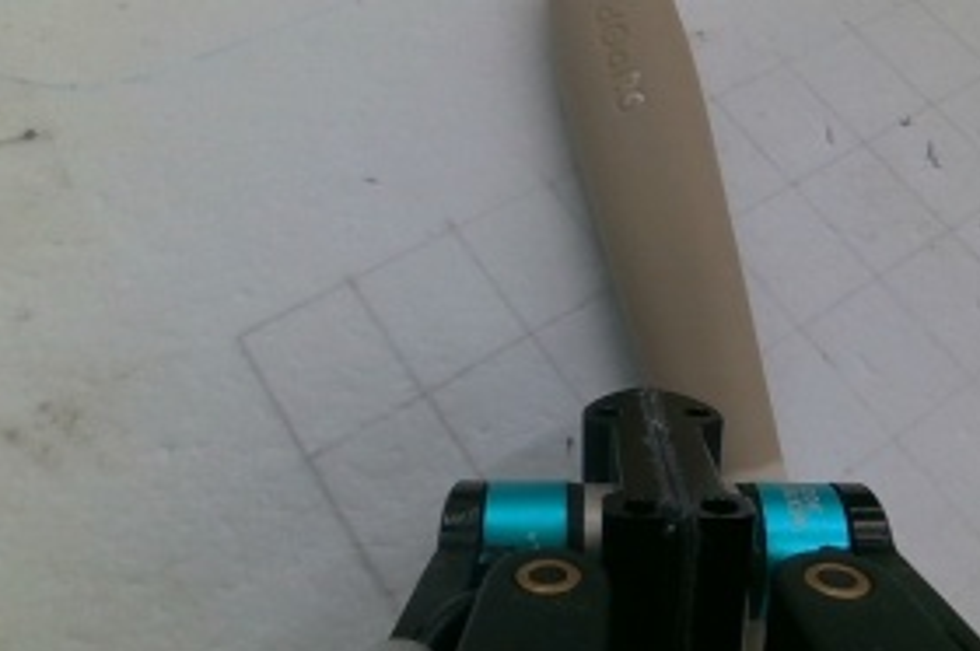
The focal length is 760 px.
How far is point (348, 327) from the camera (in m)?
0.122
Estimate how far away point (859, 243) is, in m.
0.138
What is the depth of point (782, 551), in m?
0.074
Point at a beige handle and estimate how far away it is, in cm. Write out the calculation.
Position in the image: (624, 61)
Edges: (607, 252), (730, 225)
Apparent span = √((730 - 607)² + (252 - 225)²) = 126 px
Real span ≈ 2.1 cm
Depth = focal length × real span / apparent span = 760 × 2.1 / 126 = 12.7 cm
